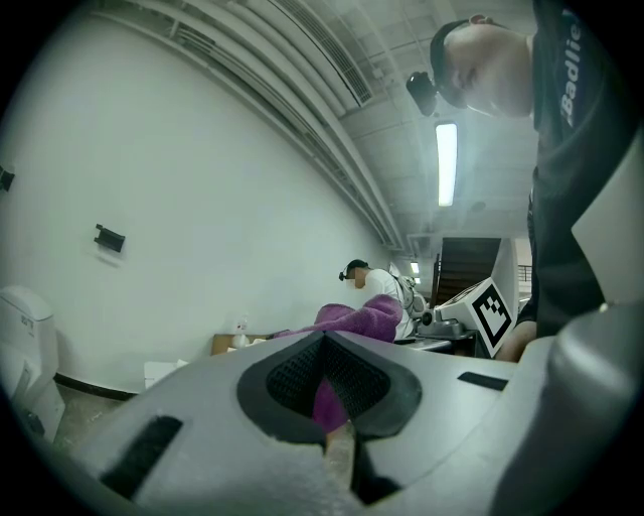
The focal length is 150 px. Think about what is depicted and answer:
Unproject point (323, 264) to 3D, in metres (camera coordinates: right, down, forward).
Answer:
(0.015, 0.075, 1.803)

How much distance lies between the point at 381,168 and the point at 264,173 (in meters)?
1.558

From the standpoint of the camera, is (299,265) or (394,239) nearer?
(299,265)

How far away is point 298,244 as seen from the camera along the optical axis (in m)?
1.495

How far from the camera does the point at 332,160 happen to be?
5.459ft

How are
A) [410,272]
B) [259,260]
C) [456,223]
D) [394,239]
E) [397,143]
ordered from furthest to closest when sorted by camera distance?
[410,272] > [394,239] > [456,223] > [397,143] > [259,260]

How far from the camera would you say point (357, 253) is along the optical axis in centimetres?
246.7

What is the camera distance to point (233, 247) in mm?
1018

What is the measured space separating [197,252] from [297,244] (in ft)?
2.865

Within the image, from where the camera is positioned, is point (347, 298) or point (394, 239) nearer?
point (347, 298)

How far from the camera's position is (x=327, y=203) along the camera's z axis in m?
1.826

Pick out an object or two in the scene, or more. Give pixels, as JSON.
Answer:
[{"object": "cloth", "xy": [327, 402]}]

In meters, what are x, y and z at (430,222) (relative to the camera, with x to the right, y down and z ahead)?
(1.973, -0.659, 2.409)

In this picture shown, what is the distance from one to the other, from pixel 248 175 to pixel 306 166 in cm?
72.2

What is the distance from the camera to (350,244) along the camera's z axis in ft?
7.494

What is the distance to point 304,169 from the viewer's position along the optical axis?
1500mm

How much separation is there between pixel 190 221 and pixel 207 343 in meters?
0.842

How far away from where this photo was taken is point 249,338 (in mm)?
1029
